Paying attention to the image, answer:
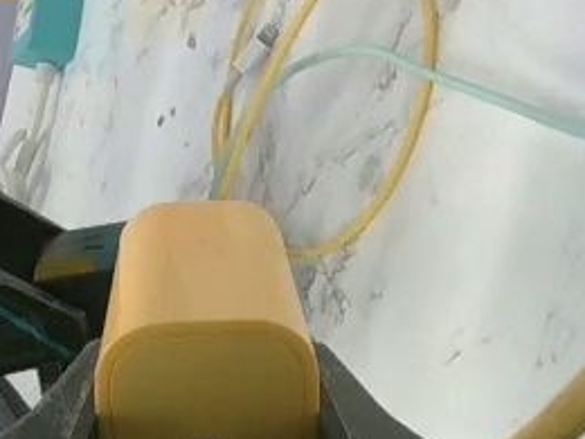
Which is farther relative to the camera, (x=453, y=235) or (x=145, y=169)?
(x=145, y=169)

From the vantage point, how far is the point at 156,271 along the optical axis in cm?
12.0

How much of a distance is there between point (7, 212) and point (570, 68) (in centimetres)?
18.7

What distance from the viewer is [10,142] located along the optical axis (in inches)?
24.61

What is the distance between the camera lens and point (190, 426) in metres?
0.11

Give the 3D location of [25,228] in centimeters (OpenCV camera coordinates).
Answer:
(-9.3, 0.3, 30.0)

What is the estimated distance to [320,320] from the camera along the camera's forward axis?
0.28 m

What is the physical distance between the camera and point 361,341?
263 millimetres

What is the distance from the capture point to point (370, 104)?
281 millimetres

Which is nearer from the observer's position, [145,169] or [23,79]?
[145,169]

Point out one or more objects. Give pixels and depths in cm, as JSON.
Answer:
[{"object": "plug", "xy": [208, 417], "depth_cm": 10.9}]

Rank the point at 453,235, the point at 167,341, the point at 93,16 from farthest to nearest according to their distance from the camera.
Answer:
1. the point at 93,16
2. the point at 453,235
3. the point at 167,341

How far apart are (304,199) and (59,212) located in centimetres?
27.2

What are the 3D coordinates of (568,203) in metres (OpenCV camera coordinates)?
(0.063, -0.004, 0.208)

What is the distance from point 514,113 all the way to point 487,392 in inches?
2.77

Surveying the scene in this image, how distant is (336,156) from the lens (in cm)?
29.1

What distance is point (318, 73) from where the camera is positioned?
1.018 feet
